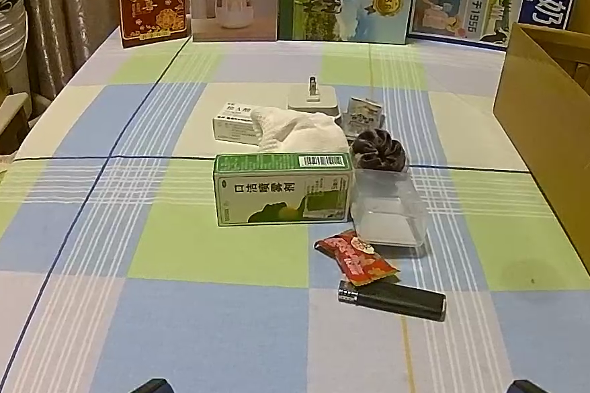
[request] Could a parallel gripper set to 15cm close around the green box?
A. Yes B. No
[reply] A.
[request] Longest side of the green box — how long?
A. 11.5cm B. 6.9cm
[reply] A.
[request] So how far away from us is the black lighter in this picture?
A. 37.1cm B. 68.8cm
[reply] A.
[request] what depth is the white cloth at
A. 30.8cm B. 45.3cm
[reply] B.
[request] Depth comparison between the red snack packet and the dark scrunchie: which is farther?
A. the dark scrunchie B. the red snack packet
[reply] A.
[request] What distance separates the checked table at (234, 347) from the camera?
A. 156.0cm B. 334.5cm C. 34.0cm D. 72.8cm
[reply] C.
